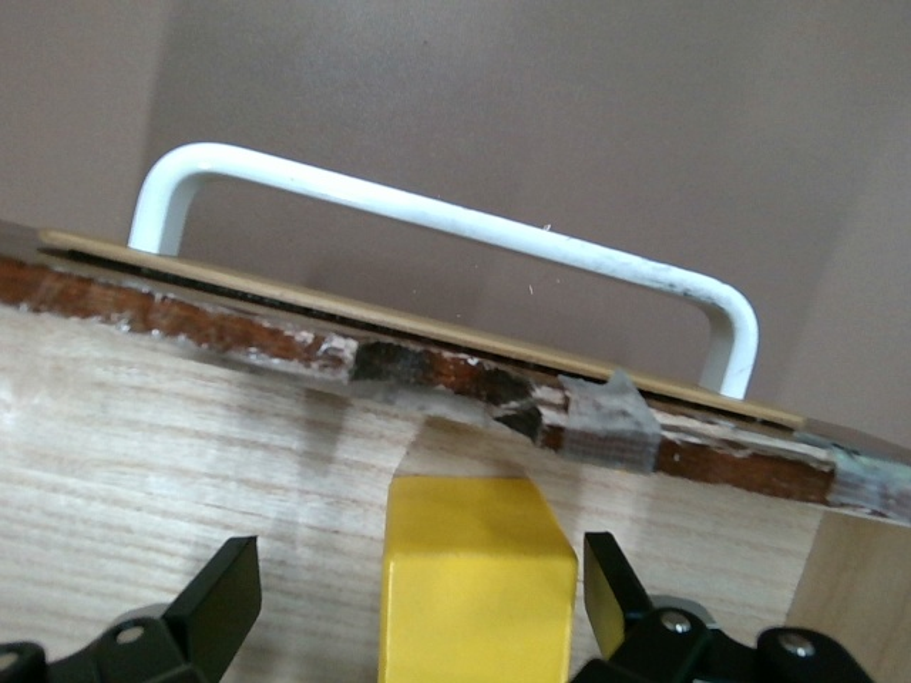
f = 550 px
Calling sorted(objects, key=lambda o: o.y) on pixel coordinates with y pointing down, which is last, the yellow block at x=478, y=561 or the white handle?
[a] the yellow block
[b] the white handle
a

Sweeping the white handle closer to the yellow block at x=478, y=561: fingers go on which side of the white handle, right or left, in the camera view?
[a] left
[b] right
a

To set a cup at the far right of the pair in the image, next to which object should it go, the white handle or the yellow block at x=478, y=561?
[a] the white handle
[b] the yellow block
b

